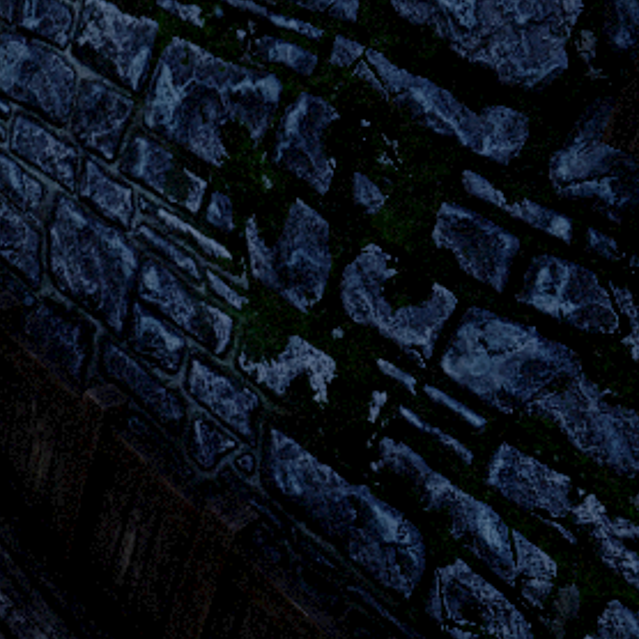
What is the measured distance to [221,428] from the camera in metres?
3.91

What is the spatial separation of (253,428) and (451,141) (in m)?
1.76

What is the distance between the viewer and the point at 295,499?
3674 mm

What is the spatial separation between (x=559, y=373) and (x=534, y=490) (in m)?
0.48

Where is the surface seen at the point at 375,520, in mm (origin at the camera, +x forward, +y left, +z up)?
(3388, -264, -850)

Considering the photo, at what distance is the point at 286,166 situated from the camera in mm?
3322

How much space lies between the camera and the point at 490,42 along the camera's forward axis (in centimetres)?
259

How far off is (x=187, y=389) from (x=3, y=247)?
5.91 feet

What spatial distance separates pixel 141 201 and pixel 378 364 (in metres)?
1.65

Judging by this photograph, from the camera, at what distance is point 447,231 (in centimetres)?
287

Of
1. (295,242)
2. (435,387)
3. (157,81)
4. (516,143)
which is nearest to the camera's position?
(516,143)

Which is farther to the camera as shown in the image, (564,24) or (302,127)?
(302,127)

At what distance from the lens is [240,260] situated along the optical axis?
11.9ft

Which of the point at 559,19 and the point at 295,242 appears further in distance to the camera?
the point at 295,242

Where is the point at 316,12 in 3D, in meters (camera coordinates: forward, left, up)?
(3.05, 0.01, 1.34)

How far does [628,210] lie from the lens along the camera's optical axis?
95.1 inches

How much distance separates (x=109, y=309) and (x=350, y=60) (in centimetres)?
212

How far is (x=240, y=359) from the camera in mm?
3735

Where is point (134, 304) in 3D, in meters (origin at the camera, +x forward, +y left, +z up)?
(4.17, 0.99, 0.11)

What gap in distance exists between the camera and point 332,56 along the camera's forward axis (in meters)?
3.05

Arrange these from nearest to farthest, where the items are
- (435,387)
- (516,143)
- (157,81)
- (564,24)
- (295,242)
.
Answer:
(564,24), (516,143), (435,387), (295,242), (157,81)

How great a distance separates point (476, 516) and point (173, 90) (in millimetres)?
2462
